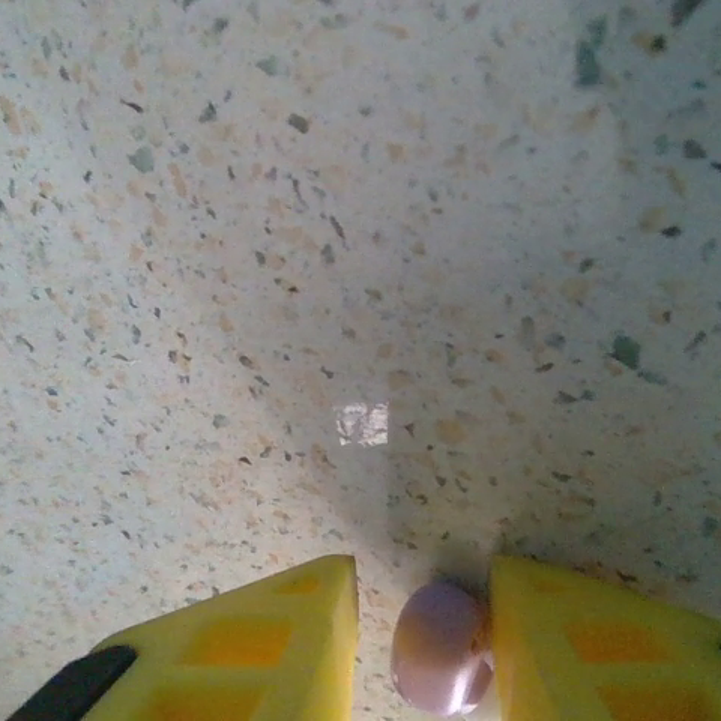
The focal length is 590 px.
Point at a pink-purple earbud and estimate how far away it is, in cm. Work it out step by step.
Position in the image: (440, 651)
Opposite edges: (392, 648), (488, 648)
Apparent span = 488 - 392 = 96 px
Real span: about 1.5 cm
Depth = focal length * real span / apparent span = 590 * 1.5 / 96 = 9.2 cm
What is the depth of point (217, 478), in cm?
10.8
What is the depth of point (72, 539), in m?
0.139
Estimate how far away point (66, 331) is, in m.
0.107
